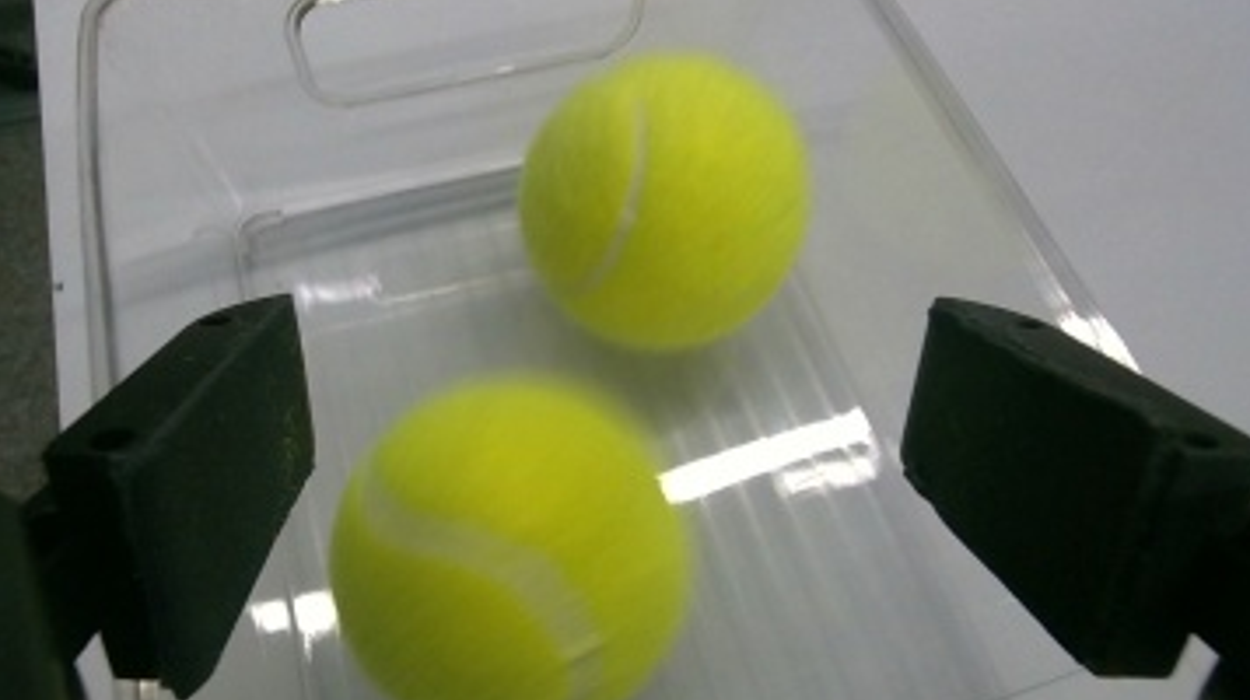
Width-wise, the tennis ball at x=667, y=187 comes in at 6 cm.
